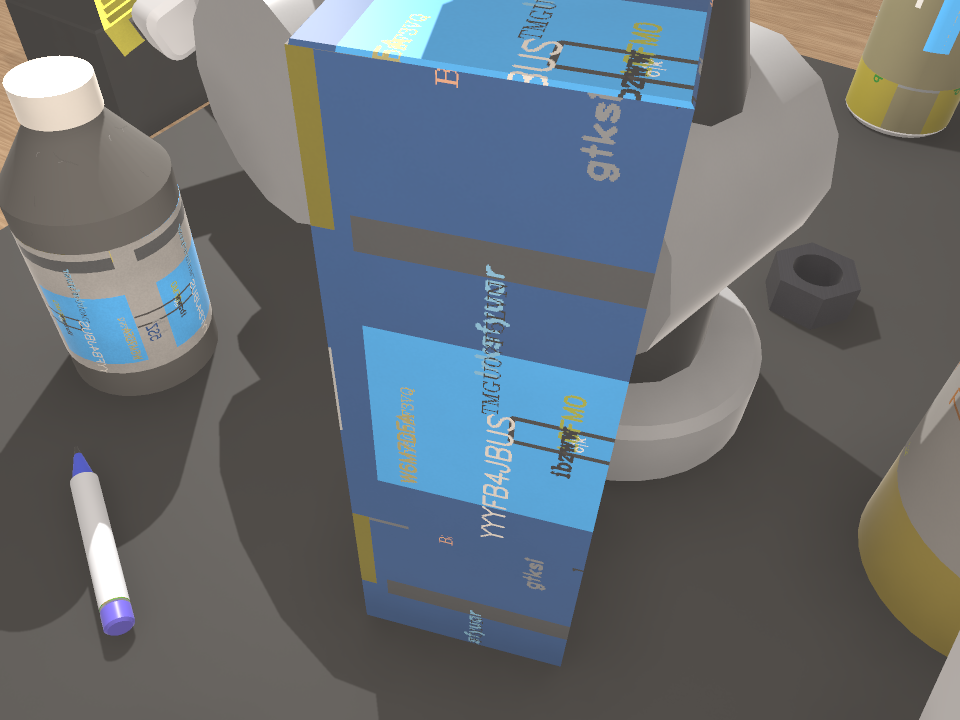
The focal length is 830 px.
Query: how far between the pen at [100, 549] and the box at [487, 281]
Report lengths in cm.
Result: 21.2 cm
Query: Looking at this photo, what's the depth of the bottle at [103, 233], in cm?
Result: 30.9 cm
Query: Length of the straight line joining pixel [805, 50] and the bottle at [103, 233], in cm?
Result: 204.9 cm
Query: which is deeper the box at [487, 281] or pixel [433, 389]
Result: Pixel [433, 389]
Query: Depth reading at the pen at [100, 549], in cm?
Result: 30.7 cm
